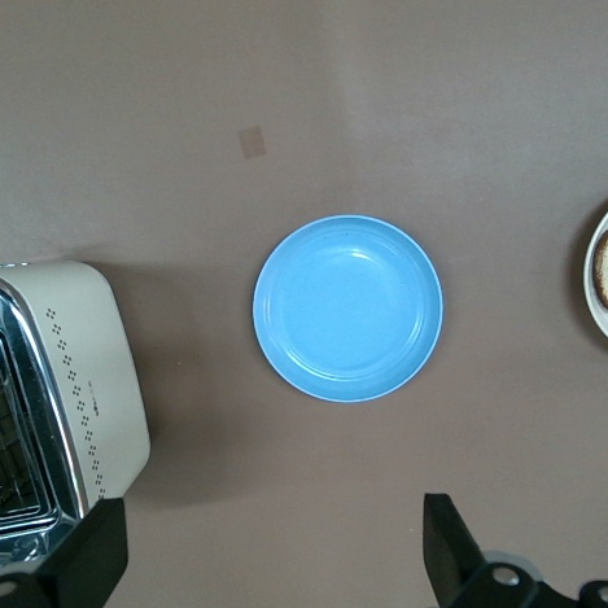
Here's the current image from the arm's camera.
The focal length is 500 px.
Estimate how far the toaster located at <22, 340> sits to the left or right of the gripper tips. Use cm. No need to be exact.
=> 20 centimeters to the left
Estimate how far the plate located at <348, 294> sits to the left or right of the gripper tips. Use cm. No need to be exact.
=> 5 centimeters to the right
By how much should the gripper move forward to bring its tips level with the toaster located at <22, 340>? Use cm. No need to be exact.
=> about 21 centimeters
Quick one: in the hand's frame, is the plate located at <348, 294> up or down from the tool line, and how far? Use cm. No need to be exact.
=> 5 centimeters up
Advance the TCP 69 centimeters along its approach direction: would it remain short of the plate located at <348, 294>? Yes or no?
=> no
